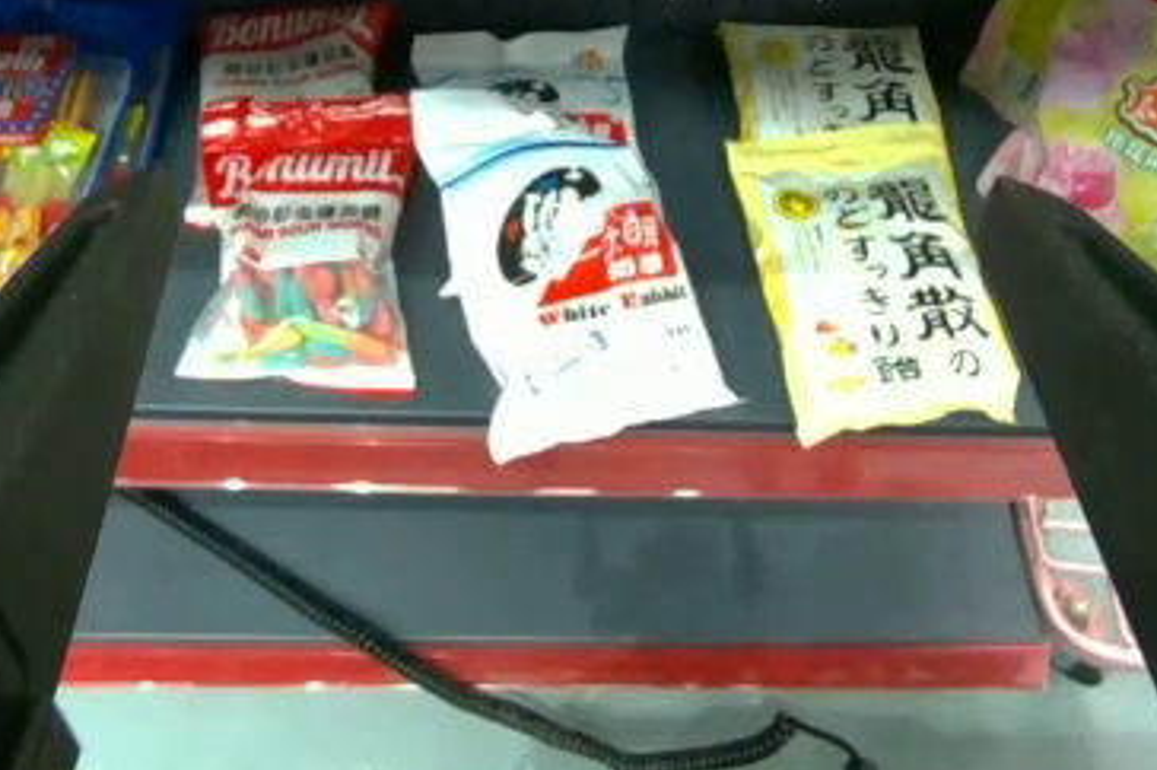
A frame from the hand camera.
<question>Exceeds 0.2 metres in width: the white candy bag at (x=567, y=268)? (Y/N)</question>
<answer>N.</answer>
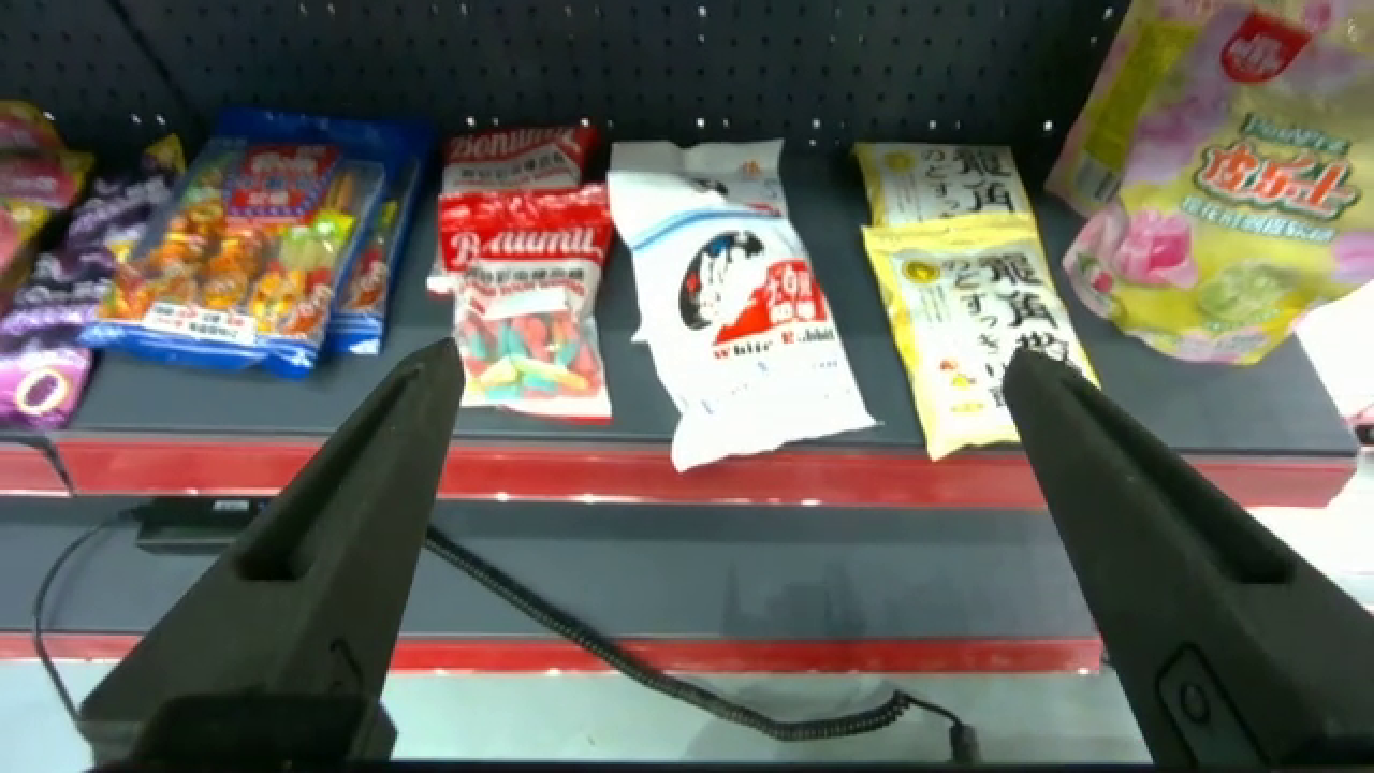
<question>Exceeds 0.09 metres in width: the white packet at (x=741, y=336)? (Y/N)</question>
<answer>Y.</answer>
